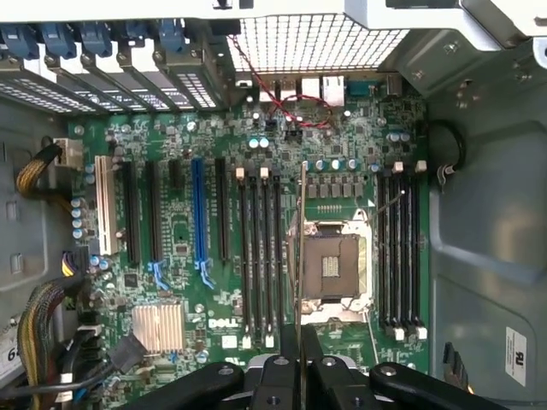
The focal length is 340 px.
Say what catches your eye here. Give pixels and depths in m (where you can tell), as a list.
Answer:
- socket [333, 266]: 0.310 m
- ram [301, 257]

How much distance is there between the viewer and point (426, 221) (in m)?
0.309

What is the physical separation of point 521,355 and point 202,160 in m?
0.269

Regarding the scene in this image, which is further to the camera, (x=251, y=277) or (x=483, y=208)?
(x=251, y=277)

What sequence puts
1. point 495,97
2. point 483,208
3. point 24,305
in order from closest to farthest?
point 495,97 < point 483,208 < point 24,305

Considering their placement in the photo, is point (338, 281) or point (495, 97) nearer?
point (495, 97)

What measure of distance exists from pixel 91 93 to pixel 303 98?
6.38 inches

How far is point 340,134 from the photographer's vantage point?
1.001 ft

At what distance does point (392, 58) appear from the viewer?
0.244m

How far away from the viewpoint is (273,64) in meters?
0.251

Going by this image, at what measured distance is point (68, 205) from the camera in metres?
0.299

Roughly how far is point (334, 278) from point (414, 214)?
3.67 inches

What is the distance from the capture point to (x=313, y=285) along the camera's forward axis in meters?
0.310

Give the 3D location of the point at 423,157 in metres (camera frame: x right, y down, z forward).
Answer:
(0.138, -0.047, 0.306)

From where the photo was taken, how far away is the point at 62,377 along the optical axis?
262mm

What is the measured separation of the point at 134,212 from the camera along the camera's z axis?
0.993ft

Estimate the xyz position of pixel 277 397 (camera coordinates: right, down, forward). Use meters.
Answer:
(0.001, 0.045, 0.079)
